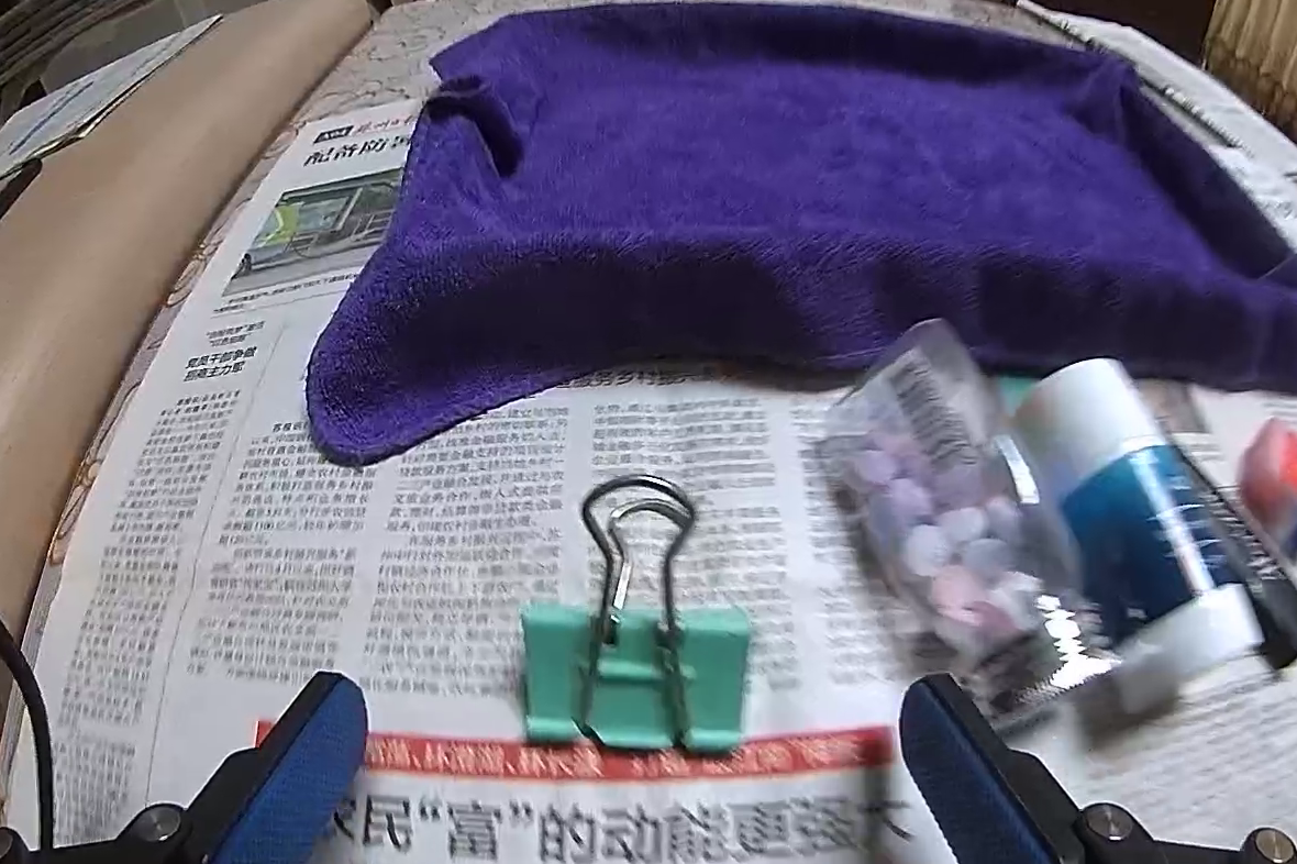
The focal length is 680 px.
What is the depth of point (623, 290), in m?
0.155
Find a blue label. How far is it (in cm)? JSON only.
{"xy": [1150, 549], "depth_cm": 10.6}
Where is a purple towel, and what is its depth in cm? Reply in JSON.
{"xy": [796, 186], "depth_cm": 21.5}
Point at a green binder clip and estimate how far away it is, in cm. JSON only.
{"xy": [624, 677], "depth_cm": 11.8}
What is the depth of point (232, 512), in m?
0.158
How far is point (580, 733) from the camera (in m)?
0.124
